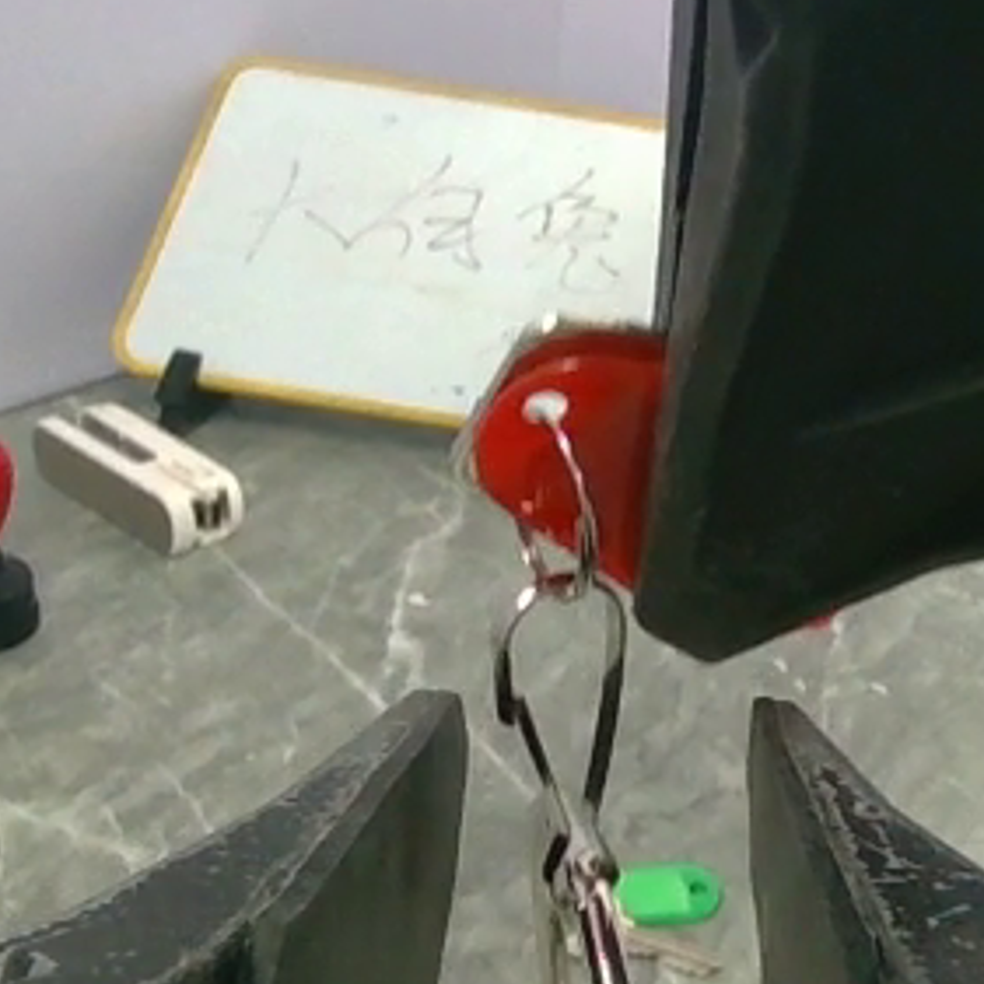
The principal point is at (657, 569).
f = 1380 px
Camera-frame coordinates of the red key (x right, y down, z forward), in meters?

-0.012, -0.009, 0.124

